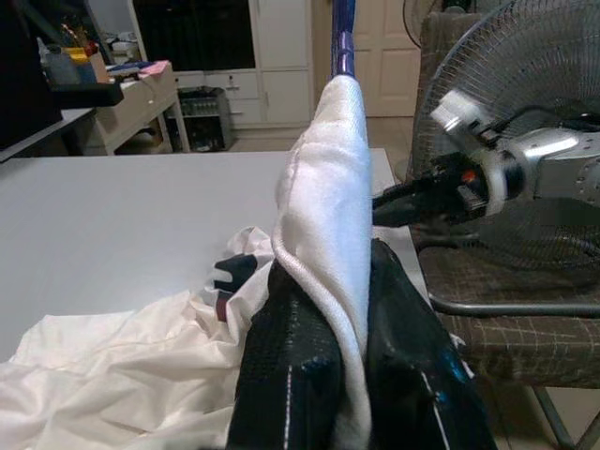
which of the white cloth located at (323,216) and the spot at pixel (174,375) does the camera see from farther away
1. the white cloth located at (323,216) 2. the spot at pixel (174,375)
2. the spot at pixel (174,375)
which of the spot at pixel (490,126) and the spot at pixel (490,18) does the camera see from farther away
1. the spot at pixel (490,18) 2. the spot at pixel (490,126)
1. the spot at pixel (490,18)
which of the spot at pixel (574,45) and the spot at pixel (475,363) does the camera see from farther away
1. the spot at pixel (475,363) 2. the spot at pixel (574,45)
1. the spot at pixel (475,363)
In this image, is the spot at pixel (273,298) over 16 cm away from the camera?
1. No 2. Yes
1. No
